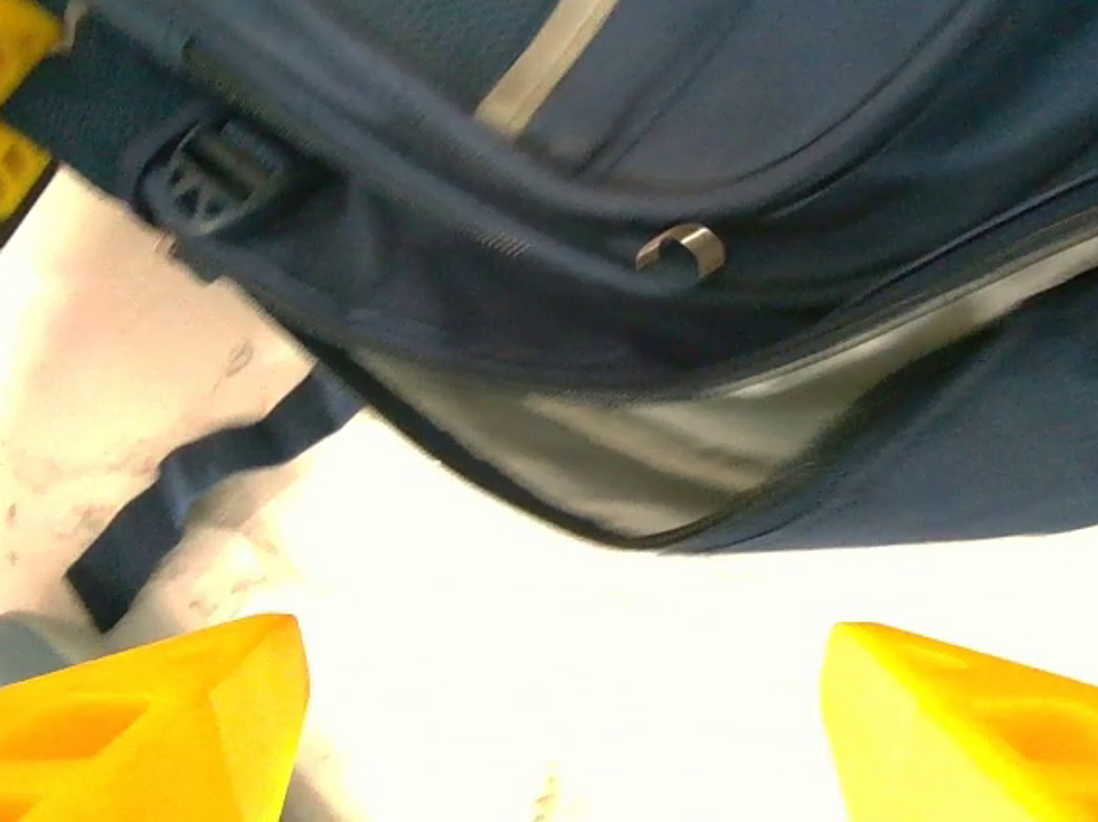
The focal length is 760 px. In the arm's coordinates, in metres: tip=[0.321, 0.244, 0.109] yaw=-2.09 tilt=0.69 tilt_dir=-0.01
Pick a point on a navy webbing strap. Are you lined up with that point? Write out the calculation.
Navy webbing strap: pixel (112, 570)
Spot straight below the gripper: (715, 577)
Gap right in the image ≈ -0.196 m
Gap up in the image ≈ -0.007 m
Image right, in the arm's axes = (cos(yaw), sin(yaw)) = (cos(-2.09), sin(-2.09)) = (-0.496, -0.868)
Image up, in the arm's axes = (-sin(yaw), cos(yaw)) = (0.868, -0.496)
Move = gap right × image right + gap up × image up = -0.196 × (-0.496, -0.868) + (-0.007) × (0.868, -0.496) = (0.091, 0.174) m
Target = tip + move = (0.321, 0.244) + (0.091, 0.174) = (0.412, 0.418) m
Length of the move = √(0.091² + 0.174²) = 0.196 m
Lined up (within 0.02 m)? 0.196 ≥ 0.02, so no
